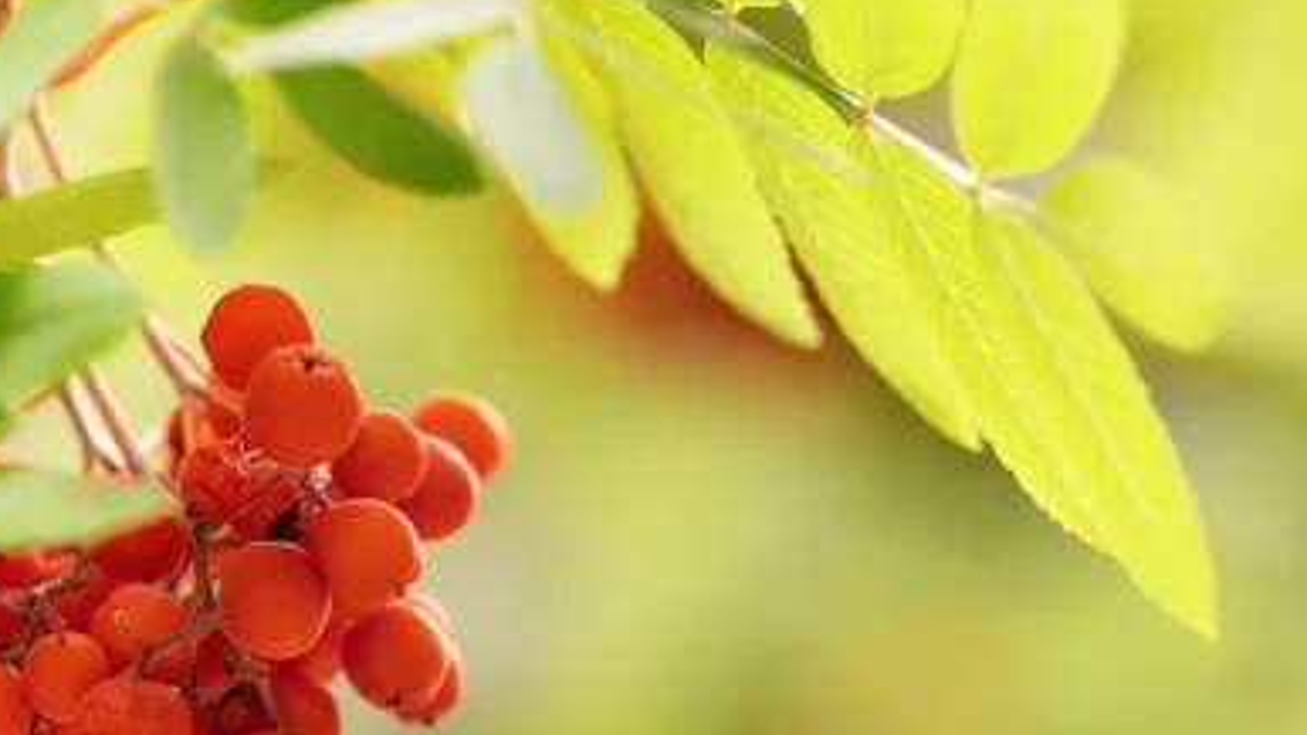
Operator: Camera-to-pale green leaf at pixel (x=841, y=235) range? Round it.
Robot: 13 in.
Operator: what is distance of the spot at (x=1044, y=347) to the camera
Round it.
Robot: 13 in.
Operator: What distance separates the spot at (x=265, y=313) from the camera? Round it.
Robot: 14 in.
